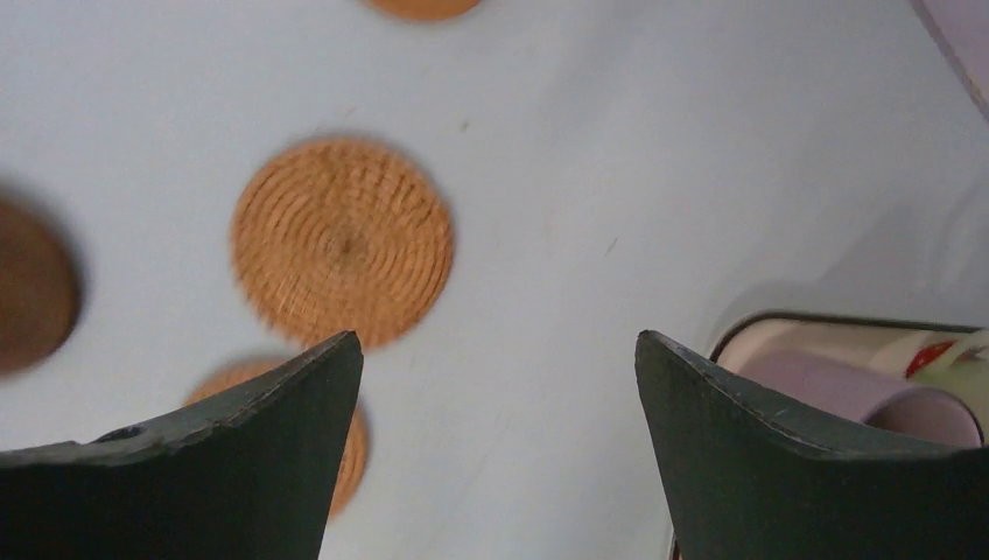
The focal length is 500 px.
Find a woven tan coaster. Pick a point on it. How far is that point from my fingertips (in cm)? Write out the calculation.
Where the fingertips would meet: pixel (496, 339), depth ≈ 14.9 cm
Woven tan coaster: pixel (39, 280), depth ≈ 22.8 cm
Forward = object depth − fingertip depth = 22.8 − 14.9 = 7.9 cm
Right of the fingertips ≈ -21.0 cm
Down from the fingertips ≈ -1.8 cm
Straight-line distance = √(forward² + right² + down²) = √(7.9² + (-21.0)² + (-1.8)²) = 22.5 cm
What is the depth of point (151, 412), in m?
0.25
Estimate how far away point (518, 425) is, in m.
0.29
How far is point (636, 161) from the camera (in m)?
0.28
